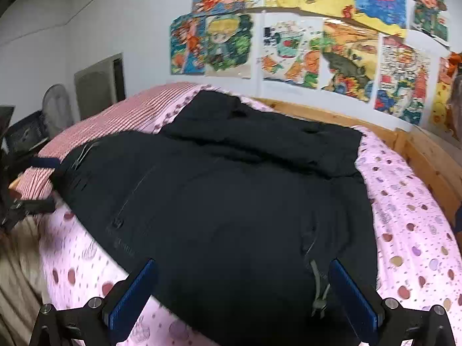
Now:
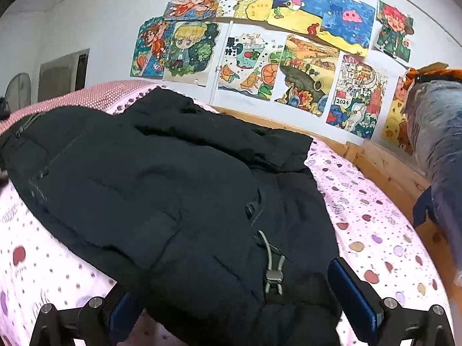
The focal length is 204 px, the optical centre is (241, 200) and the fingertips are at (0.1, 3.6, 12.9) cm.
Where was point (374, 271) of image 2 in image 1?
[407, 287]
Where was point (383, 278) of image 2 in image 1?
[415, 293]
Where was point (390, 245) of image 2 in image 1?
[427, 258]
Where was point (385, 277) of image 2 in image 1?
[416, 292]
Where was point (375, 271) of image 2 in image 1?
[408, 287]
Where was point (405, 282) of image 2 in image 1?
[433, 297]
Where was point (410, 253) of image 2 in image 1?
[444, 266]
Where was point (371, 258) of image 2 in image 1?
[407, 273]
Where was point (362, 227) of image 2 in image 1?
[404, 239]
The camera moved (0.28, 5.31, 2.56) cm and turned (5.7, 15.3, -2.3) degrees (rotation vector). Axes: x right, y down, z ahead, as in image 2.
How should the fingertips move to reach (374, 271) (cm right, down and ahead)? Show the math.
Match in image 1: (407, 287)
Lens distortion: too large to triangulate
Depth by eye: about 17.1 cm
Right of the camera: about 14.0 cm
Down from the camera: about 7.5 cm
From the fingertips = (right, down, depth) - fingertips = (14.0, 7.5, 17.1) - (0.1, 3.6, 12.9) = (13.9, 3.9, 4.2) cm
Between the fingers? no
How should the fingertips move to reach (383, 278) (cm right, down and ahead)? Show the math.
Match in image 1: (415, 293)
Lens distortion: too large to triangulate
Depth by eye: about 16.1 cm
Right of the camera: about 14.6 cm
Down from the camera: about 8.0 cm
From the fingertips = (right, down, depth) - fingertips = (14.6, 8.0, 16.1) - (0.1, 3.6, 12.9) = (14.5, 4.4, 3.2) cm
Between the fingers? no
